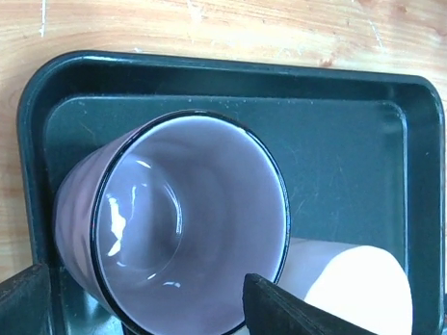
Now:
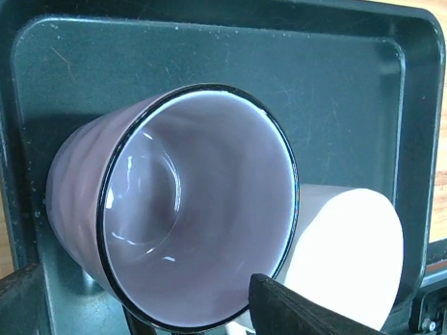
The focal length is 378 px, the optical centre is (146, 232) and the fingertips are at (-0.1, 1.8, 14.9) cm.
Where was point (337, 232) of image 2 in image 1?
[344, 287]
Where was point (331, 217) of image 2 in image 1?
[338, 273]
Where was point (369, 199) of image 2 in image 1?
[375, 257]
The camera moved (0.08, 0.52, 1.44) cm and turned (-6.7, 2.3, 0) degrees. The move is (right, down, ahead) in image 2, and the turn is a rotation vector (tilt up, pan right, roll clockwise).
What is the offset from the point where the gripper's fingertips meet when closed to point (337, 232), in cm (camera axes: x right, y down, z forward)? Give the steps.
Match in image 1: (344, 287)
Lens distortion: small
With the camera's turn undone = (344, 287) rotated by (6.7, -2.3, 0) degrees = (323, 242)
Parallax in x = 323 − 337 = -14 px
Pixels from centre = 323 − 146 = 177 px
Depth = (focal length × move right − pixels from centre × move ahead) ÷ parallax = (378 × 0.08 − 177 × 1.44) ÷ (-14) = (30.24 − 254.88) ÷ (-14) = -224.64 ÷ (-14) = 16.0 cm
Right of the camera = (x − centre x) × depth ÷ focal length = (337 − 146) × 16.0 ÷ 378 = 8.1 cm
Down from the camera = (y − centre y) × depth ÷ focal length = (232 − 232) × 16.0 ÷ 378 = 0.0 cm
Offset = (right, down, depth) − fingertips = (8.1, 0.0, 16.0) − (-0.1, 1.8, 14.9) = (8.2, -1.8, 1.1) cm
Would the fingertips close on that exact spot? no
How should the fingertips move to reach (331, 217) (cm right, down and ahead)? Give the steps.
Match in image 1: (338, 273)
Lens distortion: small
With the camera's turn undone = (338, 273) rotated by (6.7, -2.3, 0) degrees = (318, 228)
Parallax in x = 318 − 331 = -13 px
Pixels from centre = 318 − 146 = 172 px
Depth = (focal length × move right − pixels from centre × move ahead) ÷ parallax = (378 × 0.08 − 172 × 1.44) ÷ (-13) = (30.24 − 247.68) ÷ (-13) = -217.44 ÷ (-13) = 16.7 cm
Right of the camera = (x − centre x) × depth ÷ focal length = (331 − 146) × 16.7 ÷ 378 = 8.2 cm
Down from the camera = (y − centre y) × depth ÷ focal length = (217 − 232) × 16.7 ÷ 378 = -0.7 cm
Offset = (right, down, depth) − fingertips = (8.2, -0.7, 16.7) − (-0.1, 1.8, 14.9) = (8.3, -2.5, 1.8) cm
Would the fingertips close on that exact spot? no
